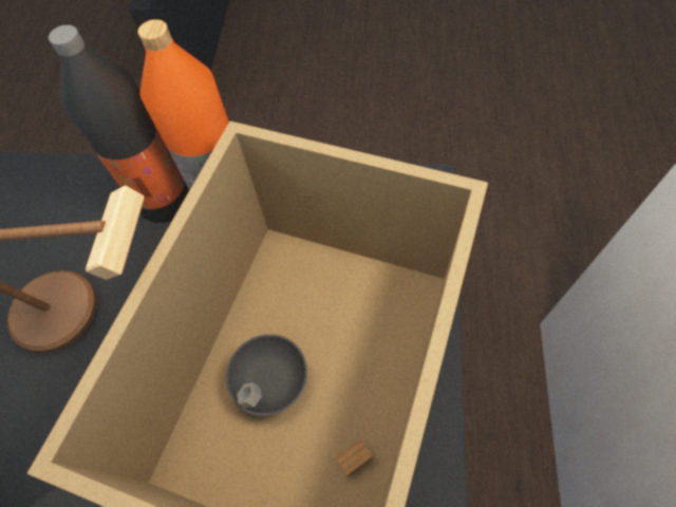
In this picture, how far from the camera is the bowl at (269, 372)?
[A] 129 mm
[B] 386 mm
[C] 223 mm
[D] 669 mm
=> [D]
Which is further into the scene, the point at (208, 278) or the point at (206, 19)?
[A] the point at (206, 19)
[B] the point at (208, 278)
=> [A]
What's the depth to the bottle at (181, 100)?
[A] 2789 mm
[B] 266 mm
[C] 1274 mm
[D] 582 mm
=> [D]
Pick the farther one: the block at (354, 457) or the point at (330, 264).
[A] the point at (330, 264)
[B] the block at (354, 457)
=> [A]
